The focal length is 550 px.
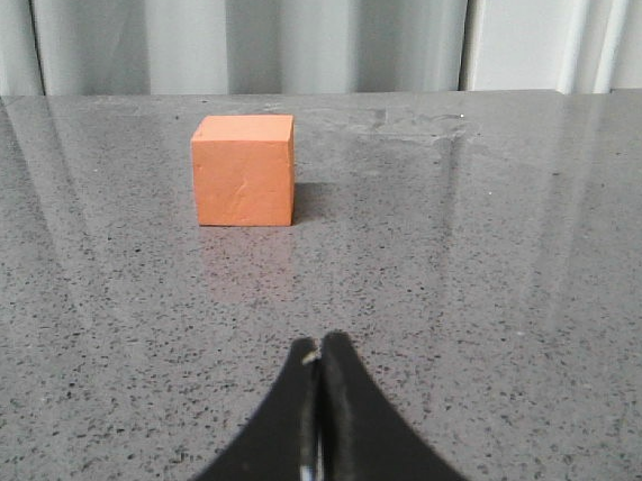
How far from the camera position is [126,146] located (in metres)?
0.51

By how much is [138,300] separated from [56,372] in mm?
58

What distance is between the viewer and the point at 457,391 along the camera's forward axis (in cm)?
23.0

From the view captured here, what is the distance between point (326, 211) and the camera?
0.39m

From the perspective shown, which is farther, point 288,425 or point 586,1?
point 586,1

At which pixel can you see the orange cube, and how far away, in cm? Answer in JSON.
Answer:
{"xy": [245, 169], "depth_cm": 34.6}

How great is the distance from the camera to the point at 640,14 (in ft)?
2.16

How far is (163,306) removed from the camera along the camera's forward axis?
0.927 ft

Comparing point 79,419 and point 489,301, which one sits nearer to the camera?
point 79,419

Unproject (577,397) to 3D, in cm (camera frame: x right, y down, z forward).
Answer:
(10.4, 6.3, 22.8)

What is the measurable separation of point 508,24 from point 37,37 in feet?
1.85

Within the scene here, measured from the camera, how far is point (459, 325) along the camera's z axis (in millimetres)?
270

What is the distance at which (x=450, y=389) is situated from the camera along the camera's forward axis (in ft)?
0.76

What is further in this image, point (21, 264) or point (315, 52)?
point (315, 52)

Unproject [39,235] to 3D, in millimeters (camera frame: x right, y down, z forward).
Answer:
(-179, -3, 354)

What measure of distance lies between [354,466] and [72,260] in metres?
0.30

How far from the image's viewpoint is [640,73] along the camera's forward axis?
0.70m

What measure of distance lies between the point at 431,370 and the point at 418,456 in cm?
17.5
